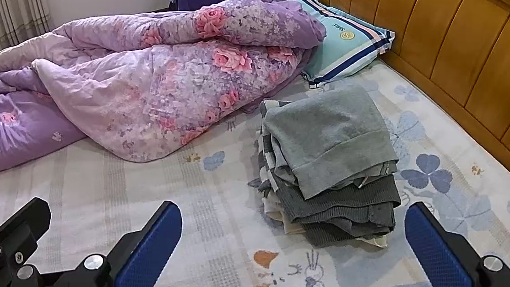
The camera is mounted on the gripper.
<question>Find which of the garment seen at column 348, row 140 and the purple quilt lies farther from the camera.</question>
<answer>The more distant is the purple quilt.</answer>
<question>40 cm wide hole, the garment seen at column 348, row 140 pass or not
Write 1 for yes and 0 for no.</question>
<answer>1</answer>
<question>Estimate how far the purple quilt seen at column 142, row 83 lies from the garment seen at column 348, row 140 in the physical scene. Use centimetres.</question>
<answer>I get 63.4 cm.</answer>
